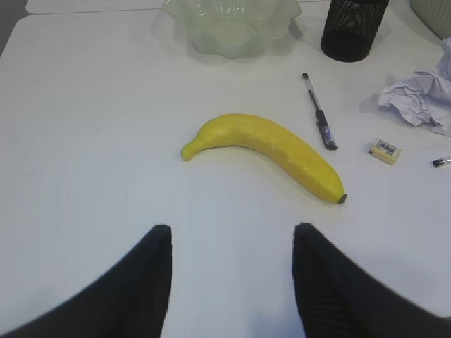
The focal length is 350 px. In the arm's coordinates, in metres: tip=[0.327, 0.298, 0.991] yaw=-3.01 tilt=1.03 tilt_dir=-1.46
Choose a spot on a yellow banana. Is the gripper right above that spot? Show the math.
Yellow banana: at (271, 148)
Where the gripper would land: below the image
Error right in the image ≈ 0.058 m
Error up in the image ≈ 0.211 m
Image right, in the arm's axes = (cos(yaw), sin(yaw)) = (cos(-3.01), sin(-3.01)) = (-0.991, -0.131)
Image up, in the arm's axes = (-sin(yaw), cos(yaw)) = (0.131, -0.991)
Move = error right × image right + error up × image up = 0.058 × (-0.991, -0.131) + 0.211 × (0.131, -0.991) = (-0.030, -0.217) m
Target = tip + move = (0.327, 0.298) + (-0.030, -0.217) = (0.297, 0.081) m
Distance to move = √((-0.030)² + (-0.217)²) = 0.219 m
Lined up (within 0.02 m)? 0.219 ≥ 0.02, so no
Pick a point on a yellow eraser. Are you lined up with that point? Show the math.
Yellow eraser: at (385, 151)
Where the gripper would land: below the image
Error right in the image ≈ 0.201 m
Error up in the image ≈ 0.223 m
Image right, in the arm's axes = (cos(yaw), sin(yaw)) = (cos(-3.01), sin(-3.01)) = (-0.991, -0.131)
Image up, in the arm's axes = (-sin(yaw), cos(yaw)) = (0.131, -0.991)
Move = error right × image right + error up × image up = 0.201 × (-0.991, -0.131) + 0.223 × (0.131, -0.991) = (-0.170, -0.247) m
Target = tip + move = (0.327, 0.298) + (-0.170, -0.247) = (0.157, 0.051) m
Distance to move = √((-0.170)² + (-0.247)²) = 0.300 m
Lined up (within 0.02 m)? 0.300 ≥ 0.02, so no
